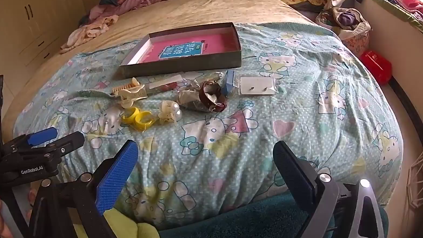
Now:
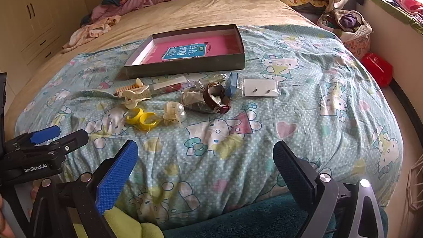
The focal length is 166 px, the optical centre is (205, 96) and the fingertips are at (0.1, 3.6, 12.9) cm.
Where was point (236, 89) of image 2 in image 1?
[232, 87]
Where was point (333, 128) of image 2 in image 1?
[331, 126]
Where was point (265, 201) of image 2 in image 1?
[262, 201]
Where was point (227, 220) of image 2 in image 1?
[223, 220]
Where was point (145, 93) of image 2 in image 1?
[140, 92]
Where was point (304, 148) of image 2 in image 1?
[302, 147]
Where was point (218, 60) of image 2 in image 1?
[214, 58]
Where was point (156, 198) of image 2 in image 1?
[152, 198]
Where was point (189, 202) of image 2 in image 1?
[185, 202]
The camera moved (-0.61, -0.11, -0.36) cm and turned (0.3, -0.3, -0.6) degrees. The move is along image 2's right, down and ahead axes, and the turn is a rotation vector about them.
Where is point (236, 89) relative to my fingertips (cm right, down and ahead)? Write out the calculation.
In image 1: (232, 87)
Lens distortion: small
Corrected for the turn = (232, 87) rotated by (-0.3, 0.3, 0.6) degrees = (233, 88)
Parallax in x = 233 - 236 = -3 px, too small to triangulate
Depth by eye ≈ 32.4 cm
Right of the camera = (x - centre x) × depth / focal length = (236 - 205) × 32.4 / 166 = 6.1 cm
Down from the camera = (y - centre y) × depth / focal length = (89 - 96) × 32.4 / 166 = -1.4 cm
From the fingertips = (right, down, depth) - fingertips = (6.1, -1.4, 32.4) - (0.1, 3.6, 12.9) = (6.0, -5.0, 19.5) cm
Between the fingers? no
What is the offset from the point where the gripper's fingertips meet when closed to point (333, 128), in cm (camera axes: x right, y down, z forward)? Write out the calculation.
In image 1: (331, 126)
Lens distortion: too large to triangulate
Depth by eye ≈ 21.4 cm
Right of the camera ≈ 21.4 cm
Down from the camera ≈ 5.4 cm
From the fingertips = (right, down, depth) - fingertips = (21.4, 5.4, 21.4) - (0.1, 3.6, 12.9) = (21.3, 1.8, 8.5) cm
Between the fingers? no
